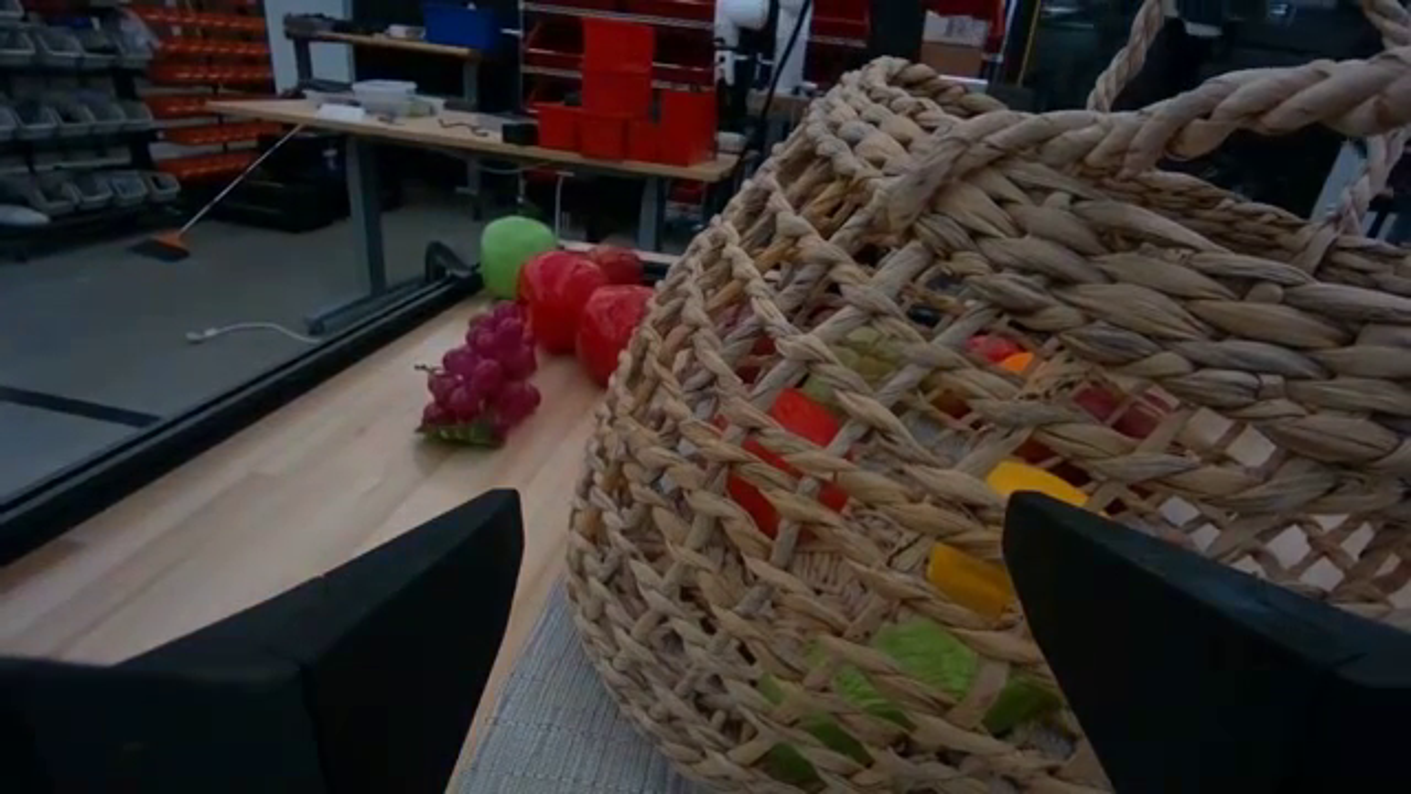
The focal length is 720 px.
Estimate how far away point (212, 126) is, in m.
4.085
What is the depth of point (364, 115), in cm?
242.6
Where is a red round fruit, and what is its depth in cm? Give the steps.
Pixel: (614, 309)
Edges: (584, 366), (628, 286)
Size in the image = sqrt((628 - 584)^2 + (366 - 286)^2) = 91 px
Actual size ≈ 6.9 cm
Distance = focal length * actual size / size in the image = 720 * 6.9 / 91 = 54.6 cm
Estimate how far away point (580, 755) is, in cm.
25.4
